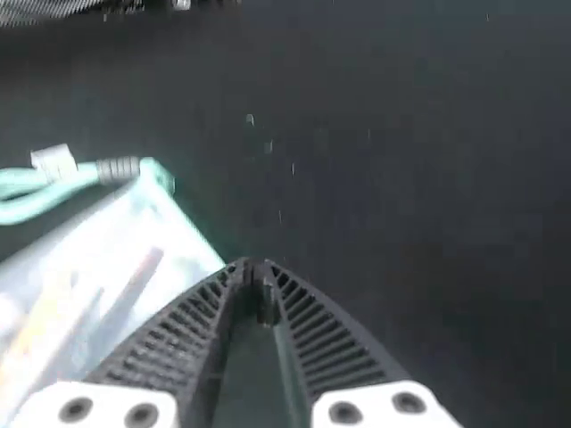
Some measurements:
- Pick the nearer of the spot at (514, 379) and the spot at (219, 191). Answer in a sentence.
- That's the spot at (514, 379).
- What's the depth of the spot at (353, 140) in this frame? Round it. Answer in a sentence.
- That's 30 centimetres.
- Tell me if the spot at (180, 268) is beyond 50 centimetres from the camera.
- no
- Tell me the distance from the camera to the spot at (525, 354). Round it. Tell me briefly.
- 23 centimetres or so.
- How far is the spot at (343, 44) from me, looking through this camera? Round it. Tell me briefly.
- Looks like 35 centimetres.
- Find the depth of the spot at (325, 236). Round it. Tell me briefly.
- Estimated at 27 centimetres.
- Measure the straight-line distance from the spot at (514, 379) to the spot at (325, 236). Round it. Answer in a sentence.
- They're about 13 centimetres apart.
